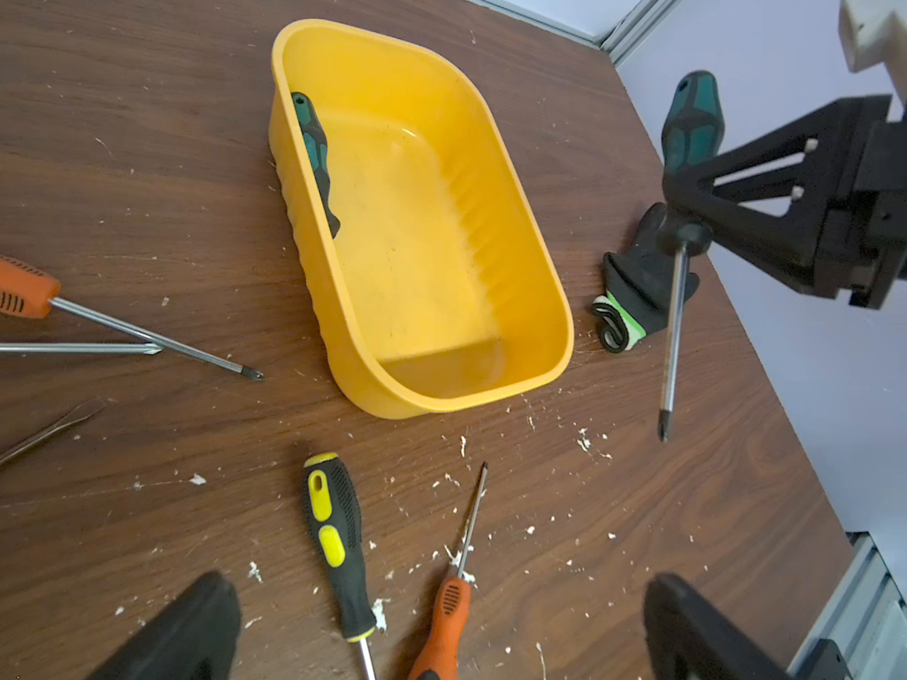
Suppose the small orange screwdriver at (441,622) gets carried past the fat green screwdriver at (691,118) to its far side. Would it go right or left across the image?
right
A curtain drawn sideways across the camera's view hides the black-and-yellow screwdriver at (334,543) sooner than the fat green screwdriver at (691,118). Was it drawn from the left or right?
left
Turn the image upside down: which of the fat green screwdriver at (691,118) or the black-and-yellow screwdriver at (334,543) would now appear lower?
the fat green screwdriver
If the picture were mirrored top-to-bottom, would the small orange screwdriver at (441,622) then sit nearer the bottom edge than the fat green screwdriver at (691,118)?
no
